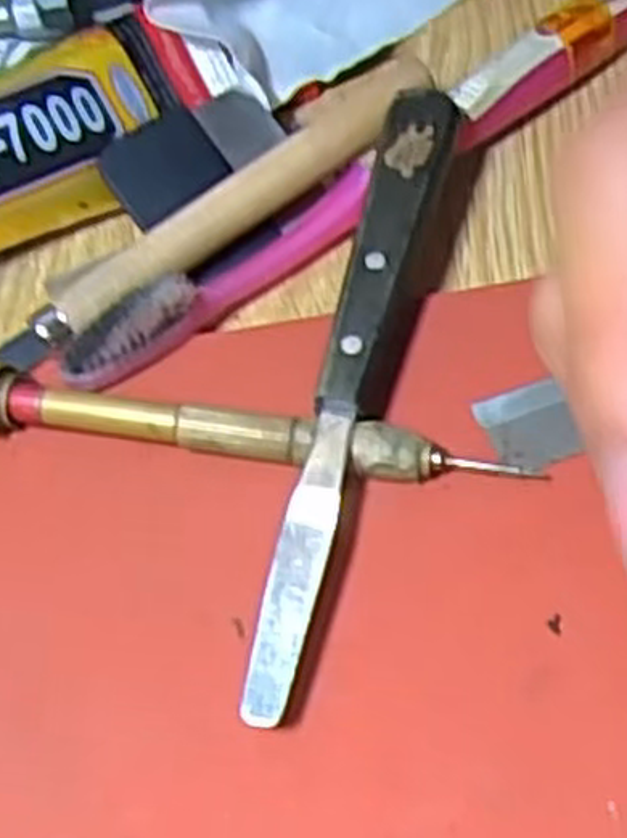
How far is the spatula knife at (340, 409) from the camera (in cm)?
22.7
